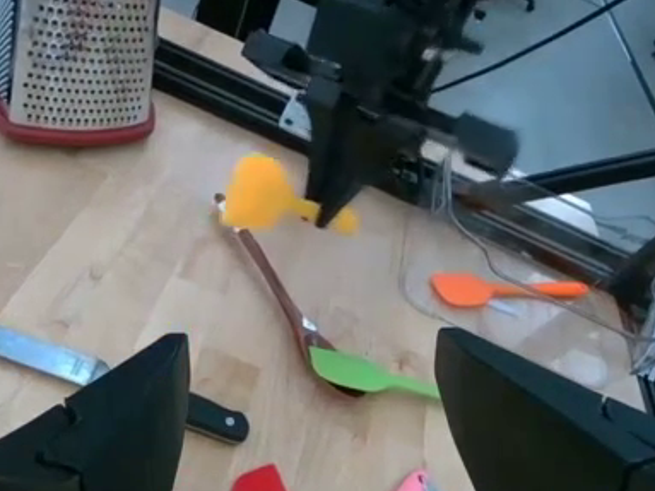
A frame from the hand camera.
Tell me which of point (602, 310) and point (327, 151) sits nearer to the lens.
point (327, 151)

Which sits closer to the camera, point (41, 368) or point (86, 252), in this frame?
point (41, 368)

How far do you reckon point (327, 151) is from point (117, 163) (mm)? Roughly is fine.
245 millimetres

Okay, point (510, 336) versus point (197, 276): which one's closer to the camera?
point (197, 276)

